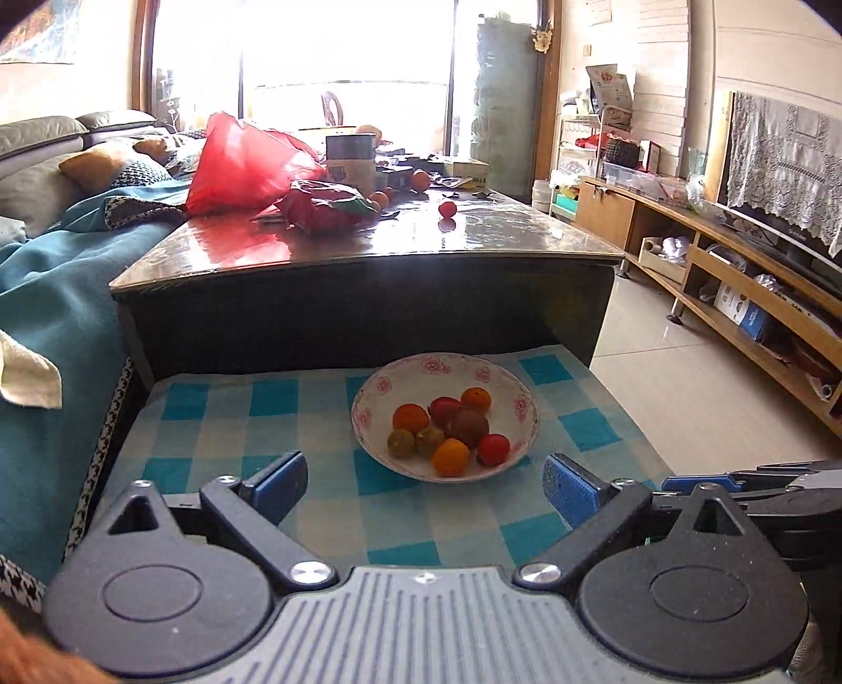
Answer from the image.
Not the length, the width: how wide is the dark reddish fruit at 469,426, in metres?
About 0.033m.
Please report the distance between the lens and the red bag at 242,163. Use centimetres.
About 57.9cm.
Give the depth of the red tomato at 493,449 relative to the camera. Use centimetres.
About 33.1cm.
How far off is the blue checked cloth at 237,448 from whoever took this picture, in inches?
About 14.1in.
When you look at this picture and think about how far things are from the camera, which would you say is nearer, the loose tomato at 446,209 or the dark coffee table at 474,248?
The dark coffee table.
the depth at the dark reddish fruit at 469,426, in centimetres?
About 34.4cm.
